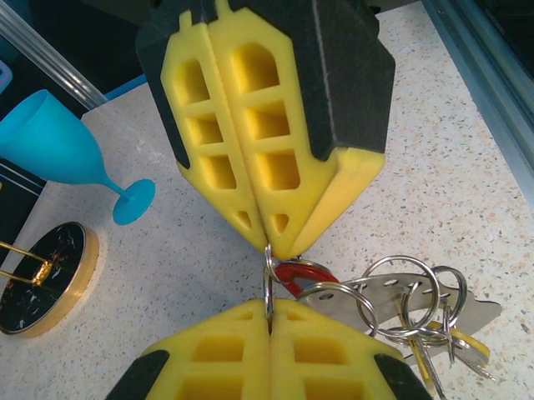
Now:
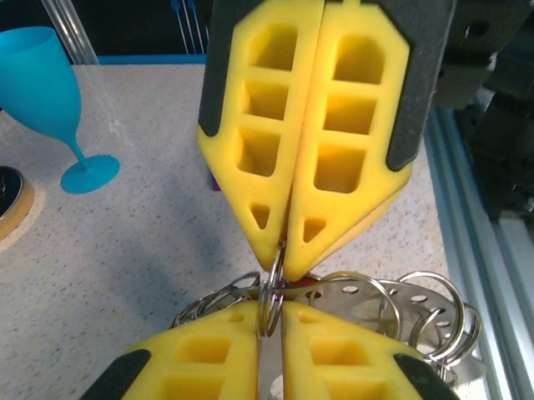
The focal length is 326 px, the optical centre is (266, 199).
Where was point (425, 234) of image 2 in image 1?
[468, 134]
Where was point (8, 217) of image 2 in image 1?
[85, 263]
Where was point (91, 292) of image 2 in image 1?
[169, 304]
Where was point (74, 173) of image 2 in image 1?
[121, 207]
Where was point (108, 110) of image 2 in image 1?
[128, 139]
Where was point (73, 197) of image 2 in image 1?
[128, 228]
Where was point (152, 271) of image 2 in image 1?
[212, 268]
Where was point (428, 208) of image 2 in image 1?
[463, 105]
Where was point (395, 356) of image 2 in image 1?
on the gripper
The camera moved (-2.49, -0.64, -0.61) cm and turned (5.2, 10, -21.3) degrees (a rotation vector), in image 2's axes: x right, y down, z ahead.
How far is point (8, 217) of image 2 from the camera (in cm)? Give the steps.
Match in image 1: (85, 263)
Lens distortion: small
Corrected for the turn = (85, 263) rotated by (-5.2, -10, 21.3) degrees = (-20, 212)
Parallax in x = -20 − 8 = -28 px
Pixels from centre = -20 − 266 = -286 px
Depth = (focal length × move right − pixels from centre × move ahead) ÷ parallax = (326 × (-2.49) − (-286) × (-0.61)) ÷ (-28) = (-811.74 − 174.46) ÷ (-28) = -986.2 ÷ (-28) = 35.2 cm
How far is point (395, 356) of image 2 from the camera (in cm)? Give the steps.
Match in image 1: it moves with the camera, so can't triangulate
Depth by eye ≈ 6.2 cm
